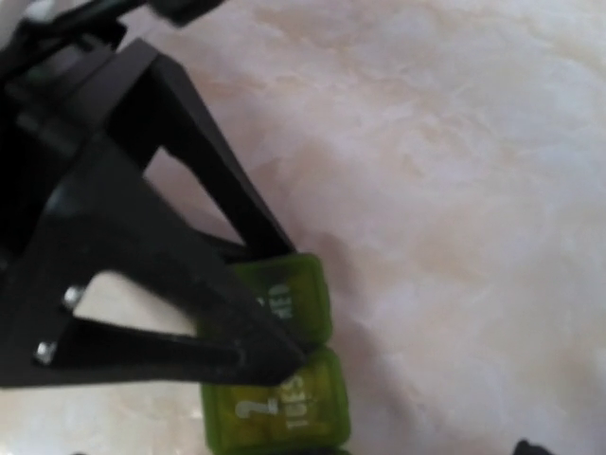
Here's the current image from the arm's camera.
How far is it from the spot at pixel [543, 224] over to the point near [284, 408] in inches?
=> Approximately 4.6 inches.
Looking at this photo, what's the depth of the point near [284, 408] in inches?
=> Somewhere near 5.1 inches.
camera to the spot at pixel [360, 209] distance pls
Use inches.
=> Close to 7.1 inches.
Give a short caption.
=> Black gripper over a green pill organizer
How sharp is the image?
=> Somewhat blurry and soft
Quick one: depth of the spot at pixel [543, 224] in inches?
=> Somewhere near 6.7 inches.
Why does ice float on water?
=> Ice is less dense than liquid water because its molecules are spaced farther apart.
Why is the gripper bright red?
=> It isn't red; the gripper is black.
